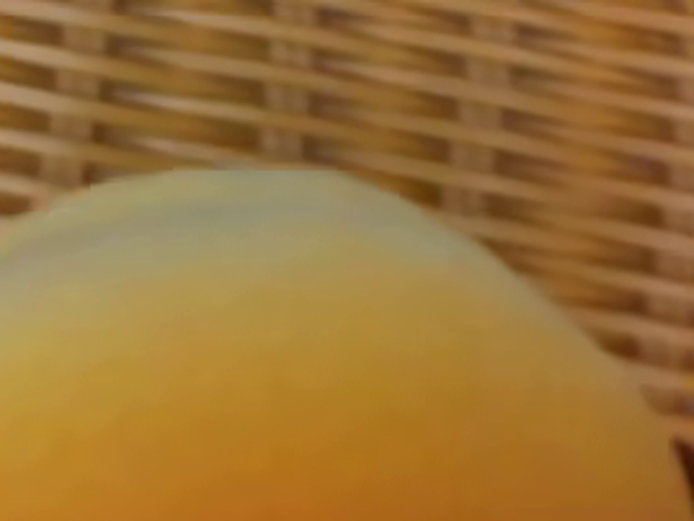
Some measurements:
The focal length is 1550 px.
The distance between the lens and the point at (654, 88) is 19 centimeters.
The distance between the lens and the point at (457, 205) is 19 centimeters.
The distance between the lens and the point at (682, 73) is 19 centimeters.
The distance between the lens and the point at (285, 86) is 19 centimeters.
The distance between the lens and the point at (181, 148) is 19 centimeters.
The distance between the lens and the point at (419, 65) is 19 centimeters.
